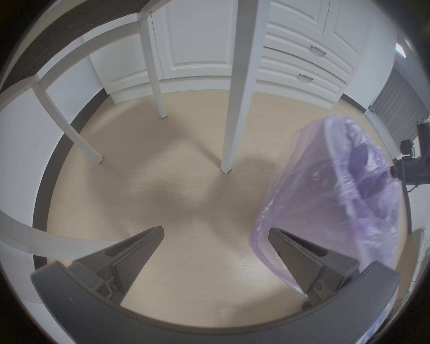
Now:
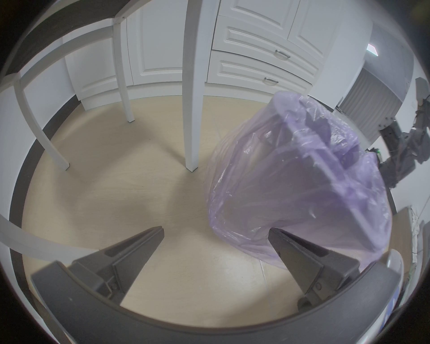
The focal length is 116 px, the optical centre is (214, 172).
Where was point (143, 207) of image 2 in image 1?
[179, 204]
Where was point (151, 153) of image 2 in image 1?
[186, 152]
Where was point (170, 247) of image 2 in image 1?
[202, 243]
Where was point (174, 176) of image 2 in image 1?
[209, 177]
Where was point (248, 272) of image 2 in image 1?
[266, 272]
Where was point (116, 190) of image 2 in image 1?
[153, 186]
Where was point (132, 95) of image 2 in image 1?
[164, 89]
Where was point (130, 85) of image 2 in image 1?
[161, 79]
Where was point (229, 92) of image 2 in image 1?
[262, 87]
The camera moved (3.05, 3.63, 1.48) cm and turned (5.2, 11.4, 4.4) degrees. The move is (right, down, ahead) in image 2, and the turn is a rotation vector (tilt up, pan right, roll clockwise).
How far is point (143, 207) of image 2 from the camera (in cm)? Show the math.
Match in image 1: (179, 204)
Lens distortion: too large to triangulate
Depth by eye ≈ 24.3 cm
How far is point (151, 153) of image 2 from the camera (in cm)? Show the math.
Match in image 1: (186, 152)
Lens distortion: too large to triangulate
Depth by eye ≈ 33.1 cm
